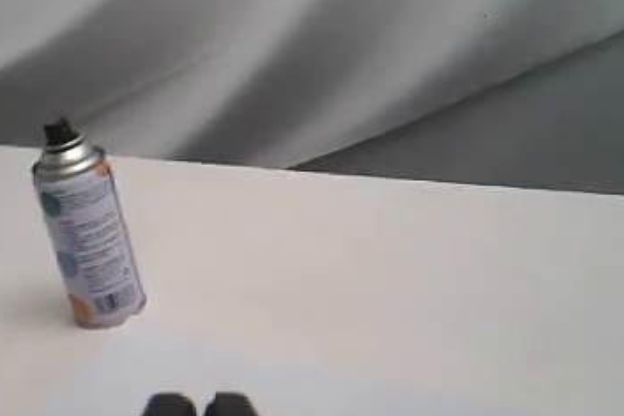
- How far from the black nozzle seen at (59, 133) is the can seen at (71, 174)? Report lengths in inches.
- 1.3 in.
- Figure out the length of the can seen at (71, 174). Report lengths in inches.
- 6.3 in.
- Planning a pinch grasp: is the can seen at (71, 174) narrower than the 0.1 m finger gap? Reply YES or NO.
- YES.
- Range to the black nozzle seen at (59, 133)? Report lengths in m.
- 0.640 m.
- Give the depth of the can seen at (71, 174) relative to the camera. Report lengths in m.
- 0.632 m.
